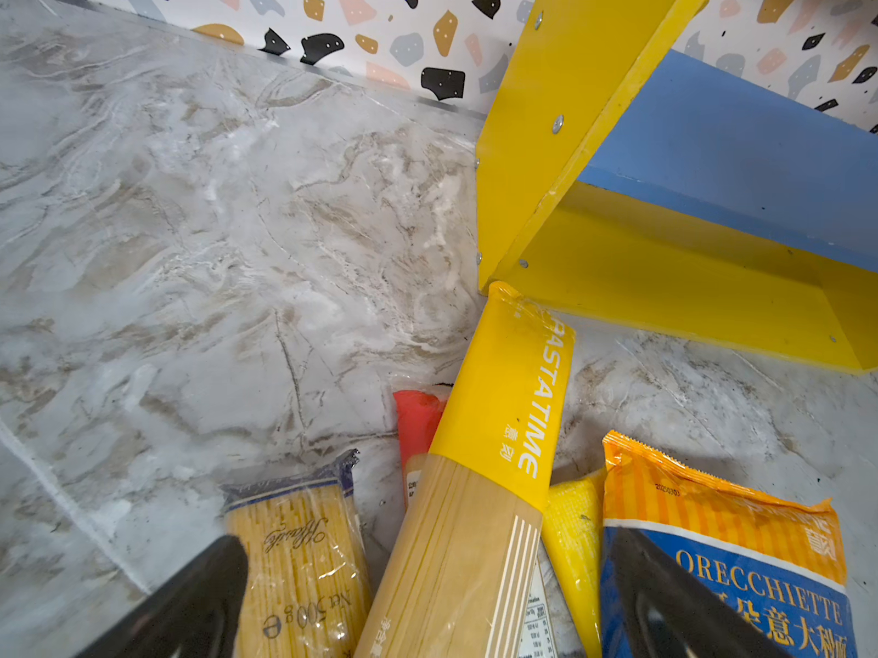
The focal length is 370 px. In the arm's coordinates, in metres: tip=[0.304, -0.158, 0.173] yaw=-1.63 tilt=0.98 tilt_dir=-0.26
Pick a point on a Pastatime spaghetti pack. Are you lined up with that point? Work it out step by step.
Pastatime spaghetti pack: pixel (504, 399)
Where the gripper would land if it went straight down: (359, 561)
Offset right in the picture: about 0.091 m
Offset up in the picture: about 0.093 m
Picture right, in the arm's axes = (cos(yaw), sin(yaw)) = (cos(-1.63), sin(-1.63)) = (-0.059, -0.998)
Picture up, in the arm's axes = (-sin(yaw), cos(yaw)) = (0.998, -0.059)
Move = offset right * picture right + offset up * picture up = 0.091 * (-0.059, -0.998) + 0.093 * (0.998, -0.059) = (0.087, -0.096) m
Target = tip + move = (0.304, -0.158) + (0.087, -0.096) = (0.391, -0.254) m
Distance to move = sqrt(0.087^2 + (-0.096)^2) = 0.130 m
Lined up (within 0.02 m)? 0.130 >= 0.02, so no
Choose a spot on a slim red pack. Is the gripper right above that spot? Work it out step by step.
Slim red pack: pixel (416, 415)
Where the gripper would land if it went straight down: (359, 561)
Offset right in the picture: about 0.033 m
Offset up in the picture: about 0.083 m
Picture right, in the arm's axes = (cos(yaw), sin(yaw)) = (cos(-1.63), sin(-1.63)) = (-0.059, -0.998)
Picture up, in the arm's axes = (-sin(yaw), cos(yaw)) = (0.998, -0.059)
Move = offset right * picture right + offset up * picture up = 0.033 * (-0.059, -0.998) + 0.083 * (0.998, -0.059) = (0.081, -0.038) m
Target = tip + move = (0.304, -0.158) + (0.081, -0.038) = (0.385, -0.196) m
Distance to move = sqrt(0.081^2 + (-0.038)^2) = 0.089 m
Lined up (within 0.02 m)? 0.089 >= 0.02, so no
